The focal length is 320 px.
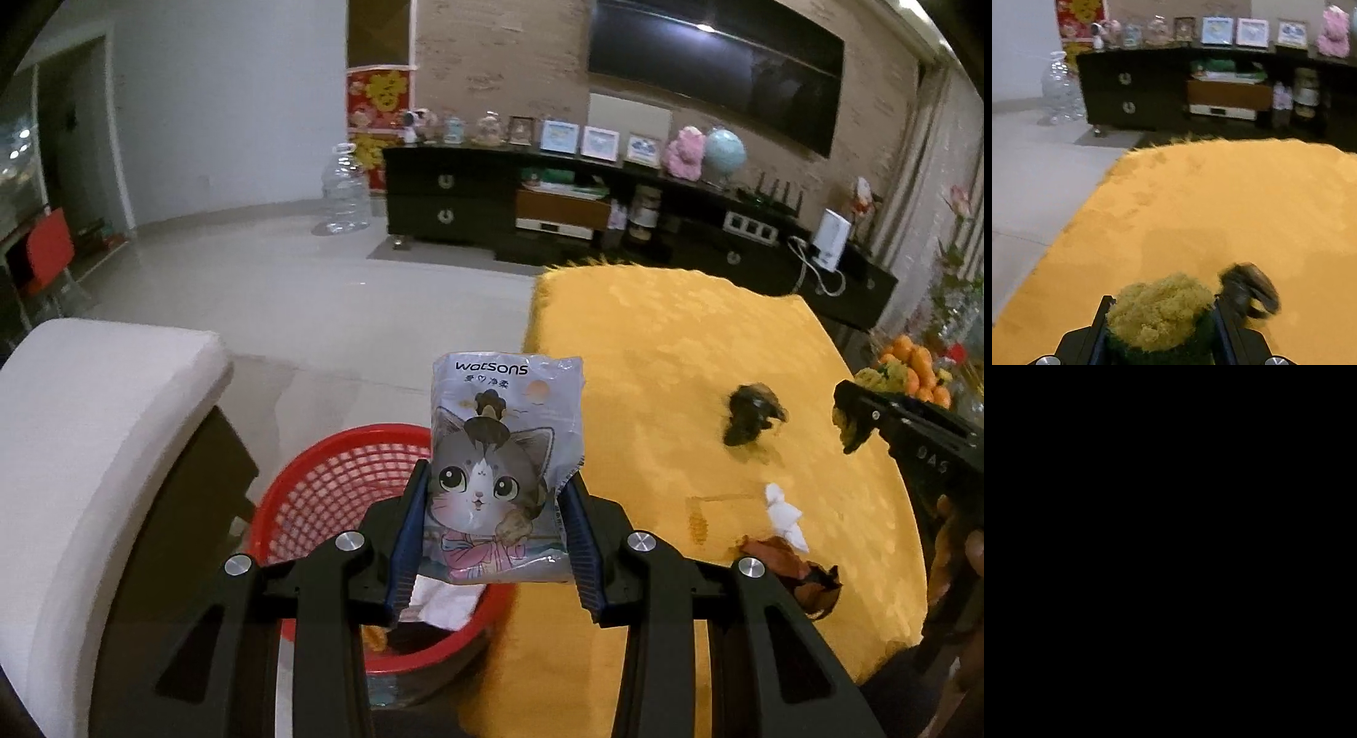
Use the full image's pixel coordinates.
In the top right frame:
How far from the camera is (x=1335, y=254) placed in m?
0.334

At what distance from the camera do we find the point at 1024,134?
1.768m

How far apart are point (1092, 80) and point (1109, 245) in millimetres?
1193

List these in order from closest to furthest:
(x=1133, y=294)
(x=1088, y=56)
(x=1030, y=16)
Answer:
(x=1133, y=294)
(x=1088, y=56)
(x=1030, y=16)

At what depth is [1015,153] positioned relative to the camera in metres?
1.559

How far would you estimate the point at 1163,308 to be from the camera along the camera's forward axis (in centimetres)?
8.8

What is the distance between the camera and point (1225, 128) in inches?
54.22

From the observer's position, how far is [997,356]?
24.2cm

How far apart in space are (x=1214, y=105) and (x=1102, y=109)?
1.698 ft

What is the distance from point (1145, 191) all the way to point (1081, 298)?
193 millimetres

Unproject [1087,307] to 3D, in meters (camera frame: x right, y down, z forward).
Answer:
(-0.087, 0.124, 0.294)

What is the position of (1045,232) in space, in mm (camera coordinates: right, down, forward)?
(-428, 160, 995)

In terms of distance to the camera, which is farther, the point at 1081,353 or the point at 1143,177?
the point at 1143,177

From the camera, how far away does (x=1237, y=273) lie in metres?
0.270

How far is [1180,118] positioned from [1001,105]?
5.427 feet

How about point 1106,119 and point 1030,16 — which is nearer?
point 1106,119

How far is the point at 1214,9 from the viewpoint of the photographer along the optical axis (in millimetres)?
1470
